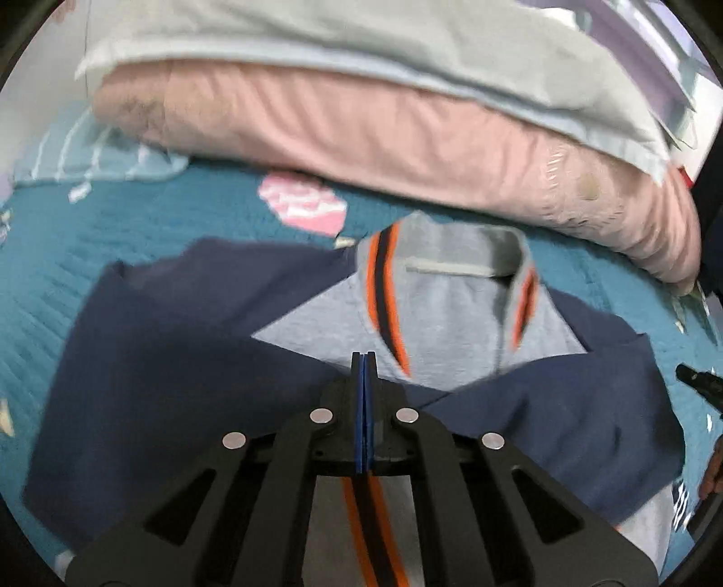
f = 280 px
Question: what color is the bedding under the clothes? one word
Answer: Teal

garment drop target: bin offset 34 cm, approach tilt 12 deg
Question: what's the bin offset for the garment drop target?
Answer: 34 cm

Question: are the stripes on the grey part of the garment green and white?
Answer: No, they're orange and black.

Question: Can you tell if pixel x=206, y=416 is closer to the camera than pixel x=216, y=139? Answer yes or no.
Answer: Yes

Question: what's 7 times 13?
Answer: It's 91

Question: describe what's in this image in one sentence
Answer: A black gripper is over a navy and grey garment with orange and black stripes, lying on a bed with a long pink pillow behind it.

